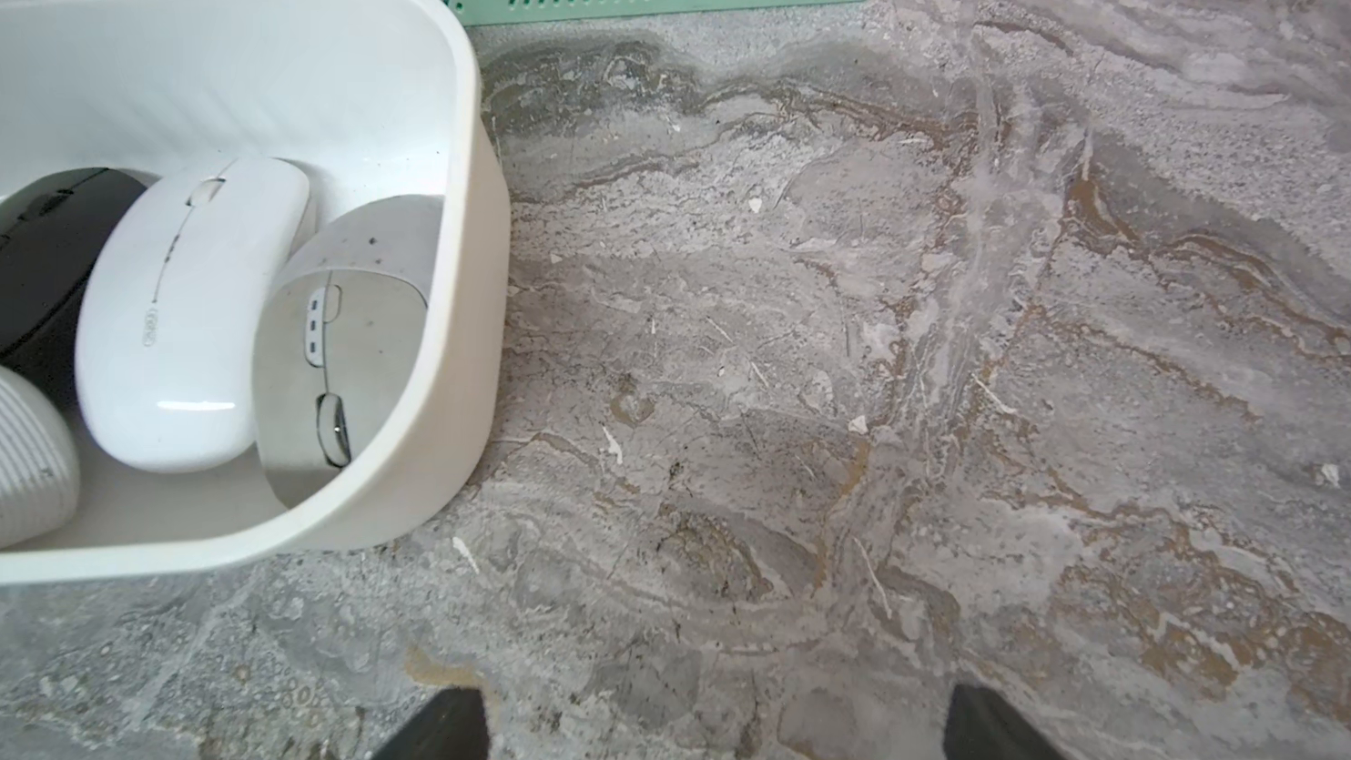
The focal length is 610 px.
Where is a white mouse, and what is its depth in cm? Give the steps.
Pixel: (183, 304)
Edges: (145, 469), (215, 166)
Size in pixels = sqrt((215 - 145)^2 + (469 - 166)^2) = 311 px
True size ≈ 10.2 cm
Distance from the camera = focal length * true size / size in pixels = 610 * 10.2 / 311 = 20.0 cm
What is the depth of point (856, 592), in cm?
18.4
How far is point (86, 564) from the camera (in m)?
0.130
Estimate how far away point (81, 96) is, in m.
0.220
